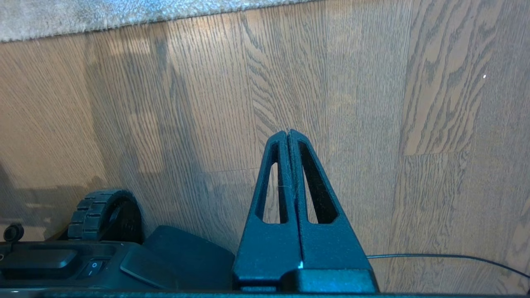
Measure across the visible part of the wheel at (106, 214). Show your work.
Physical span ≈ 12.4 cm
Opposite edges: (73, 213), (140, 217)
Apparent span = √((140 - 73)² + (217 - 213)²) = 67 px
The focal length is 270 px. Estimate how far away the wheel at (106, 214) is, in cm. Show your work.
Depth = focal length · physical span / apparent span = 270 · 12.4 / 67 = 50.0 cm
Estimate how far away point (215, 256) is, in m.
0.514
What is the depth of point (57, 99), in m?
0.469
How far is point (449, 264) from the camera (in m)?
0.585
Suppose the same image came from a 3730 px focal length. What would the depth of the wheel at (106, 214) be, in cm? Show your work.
Depth = focal length · physical span / apparent span = 3730 · 12.4 / 67 = 690.3 cm
